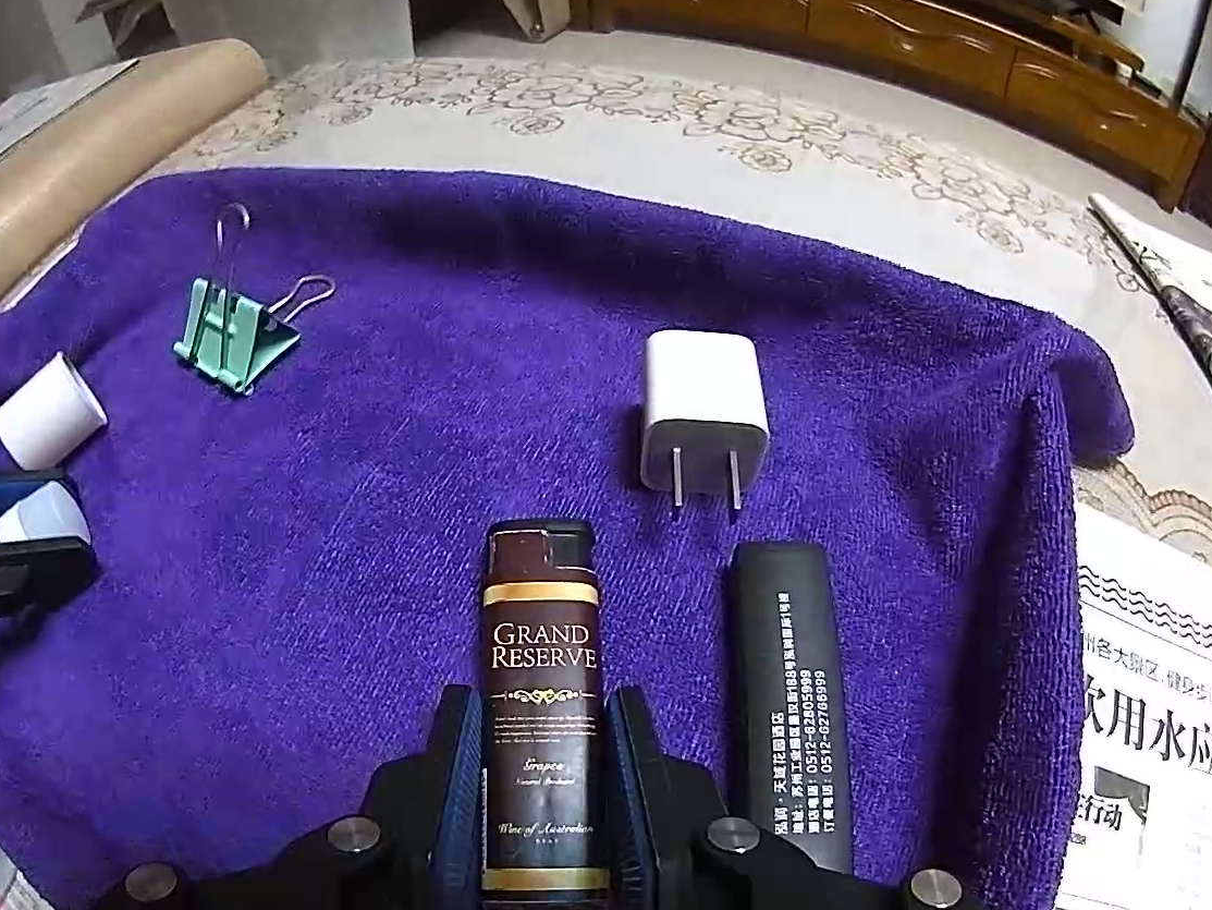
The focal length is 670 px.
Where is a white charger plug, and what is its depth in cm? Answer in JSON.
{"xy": [702, 416], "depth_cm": 13.4}
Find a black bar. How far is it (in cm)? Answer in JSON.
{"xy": [787, 700], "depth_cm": 11.7}
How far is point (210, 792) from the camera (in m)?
0.124
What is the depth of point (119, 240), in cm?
20.9
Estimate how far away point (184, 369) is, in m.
0.195
